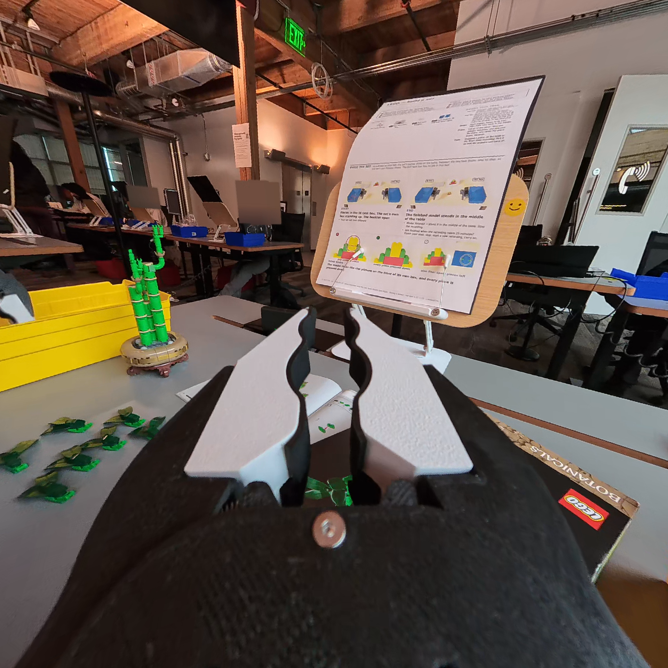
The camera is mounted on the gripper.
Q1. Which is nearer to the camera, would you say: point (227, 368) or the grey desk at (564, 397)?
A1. Looks like point (227, 368).

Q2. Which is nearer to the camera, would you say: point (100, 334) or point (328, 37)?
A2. Looks like point (100, 334).

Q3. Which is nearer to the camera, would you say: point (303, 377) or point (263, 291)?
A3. Looks like point (303, 377).

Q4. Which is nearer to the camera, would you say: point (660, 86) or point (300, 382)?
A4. Looks like point (300, 382).

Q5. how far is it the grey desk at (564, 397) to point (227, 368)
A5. Roughly 23.0 inches.

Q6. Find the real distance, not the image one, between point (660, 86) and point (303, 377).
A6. I get 185.7 inches.

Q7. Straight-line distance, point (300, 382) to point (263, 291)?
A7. Around 145.9 inches.

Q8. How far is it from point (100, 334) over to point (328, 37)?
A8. Roughly 212.3 inches.

